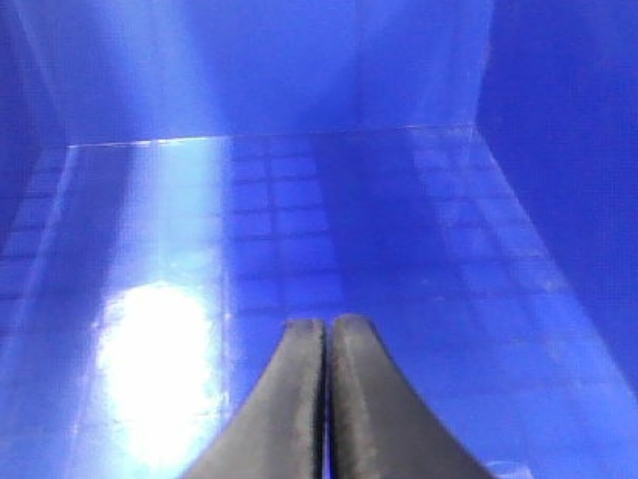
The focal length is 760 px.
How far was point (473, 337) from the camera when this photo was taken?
0.393 m

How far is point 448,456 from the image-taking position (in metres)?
0.080

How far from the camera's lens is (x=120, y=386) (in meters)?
0.369

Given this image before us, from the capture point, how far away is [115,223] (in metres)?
0.470

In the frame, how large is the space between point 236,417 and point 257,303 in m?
0.325

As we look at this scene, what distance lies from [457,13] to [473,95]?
6.5 cm

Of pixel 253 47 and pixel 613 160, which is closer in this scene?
pixel 613 160

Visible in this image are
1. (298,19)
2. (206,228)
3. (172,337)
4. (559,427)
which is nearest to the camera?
(559,427)

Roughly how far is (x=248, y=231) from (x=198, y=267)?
0.042 meters

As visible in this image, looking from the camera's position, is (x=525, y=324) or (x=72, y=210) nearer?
(x=525, y=324)

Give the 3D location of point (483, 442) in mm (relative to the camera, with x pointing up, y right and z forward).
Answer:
(-87, 71, 341)

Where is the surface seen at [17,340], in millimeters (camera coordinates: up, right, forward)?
(-50, -152, 395)

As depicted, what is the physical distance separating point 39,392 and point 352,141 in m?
0.275

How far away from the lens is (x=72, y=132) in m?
0.535

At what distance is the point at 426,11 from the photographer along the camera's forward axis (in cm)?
50.8

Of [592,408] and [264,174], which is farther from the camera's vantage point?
[264,174]

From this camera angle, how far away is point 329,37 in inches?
20.14

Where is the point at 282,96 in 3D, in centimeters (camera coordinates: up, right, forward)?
(10.1, -2.6, 53.5)

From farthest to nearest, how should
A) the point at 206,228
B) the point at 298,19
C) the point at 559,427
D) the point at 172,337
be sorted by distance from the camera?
the point at 298,19, the point at 206,228, the point at 172,337, the point at 559,427

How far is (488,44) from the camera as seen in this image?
0.523 metres

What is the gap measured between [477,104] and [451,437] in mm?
494

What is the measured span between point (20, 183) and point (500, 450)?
0.332m

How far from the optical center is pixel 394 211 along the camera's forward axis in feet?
1.571
